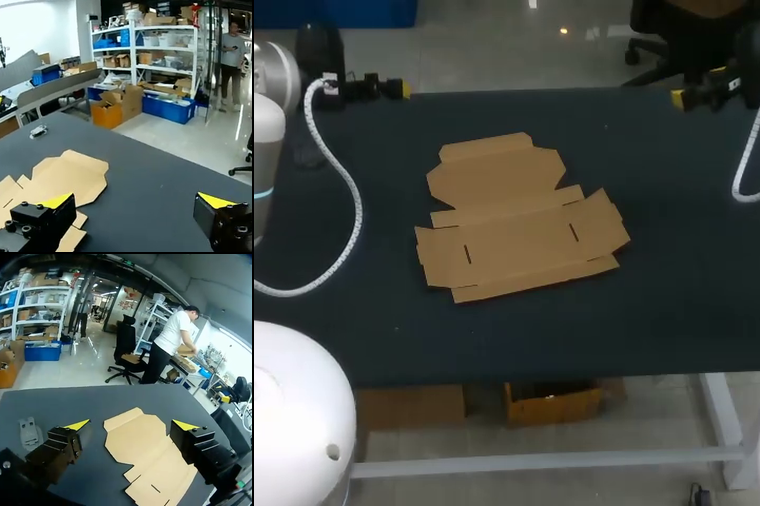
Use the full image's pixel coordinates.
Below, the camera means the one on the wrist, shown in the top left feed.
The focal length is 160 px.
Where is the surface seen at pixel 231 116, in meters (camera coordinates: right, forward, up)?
(1.775, 2.357, 0.193)

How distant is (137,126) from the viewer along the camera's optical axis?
2225mm

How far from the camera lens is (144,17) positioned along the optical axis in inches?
91.30

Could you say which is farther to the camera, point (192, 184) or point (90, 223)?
point (192, 184)

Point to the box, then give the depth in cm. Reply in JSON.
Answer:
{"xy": [53, 179], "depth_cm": 43.1}

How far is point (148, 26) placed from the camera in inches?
90.88

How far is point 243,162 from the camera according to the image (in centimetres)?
139.3

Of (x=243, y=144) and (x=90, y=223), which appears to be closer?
(x=90, y=223)

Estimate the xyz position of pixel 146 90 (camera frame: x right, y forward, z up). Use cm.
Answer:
(32.4, 262.5, 58.7)

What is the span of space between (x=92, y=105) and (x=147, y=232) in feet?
6.864

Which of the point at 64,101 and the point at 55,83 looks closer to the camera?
the point at 55,83

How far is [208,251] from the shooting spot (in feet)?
0.706

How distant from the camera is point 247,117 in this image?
2.311m

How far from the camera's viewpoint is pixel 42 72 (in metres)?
1.971

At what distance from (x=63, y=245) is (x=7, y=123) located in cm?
158.9

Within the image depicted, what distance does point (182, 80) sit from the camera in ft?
8.159

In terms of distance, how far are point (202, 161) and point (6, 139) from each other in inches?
64.49

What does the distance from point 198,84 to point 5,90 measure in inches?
121.10
